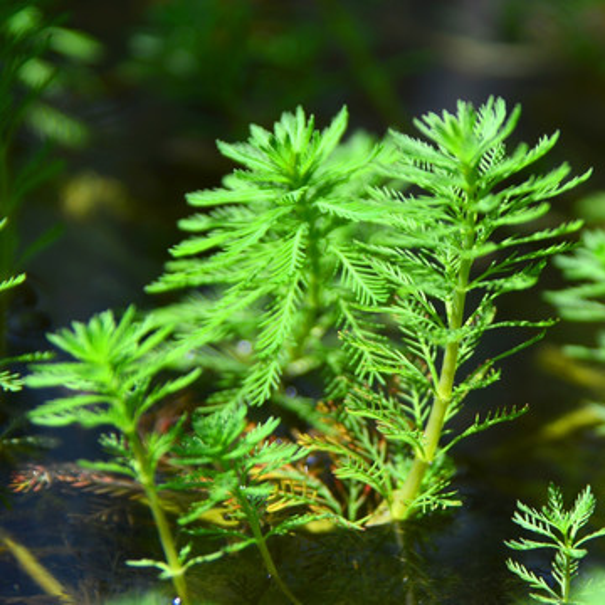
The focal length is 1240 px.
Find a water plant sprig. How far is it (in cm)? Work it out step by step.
Position in the image: (442, 286)
Endpoints: (392, 515), (493, 98)
Apparent size = √((493 - 392)² + (515 - 98)²) = 429 px
Actual size ≈ 14.5 cm
Depth = focal length × actual size / apparent size = 1240 × 14.5 / 429 = 41.9 cm
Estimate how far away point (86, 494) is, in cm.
45.4
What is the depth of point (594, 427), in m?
0.528
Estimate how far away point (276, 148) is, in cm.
41.5
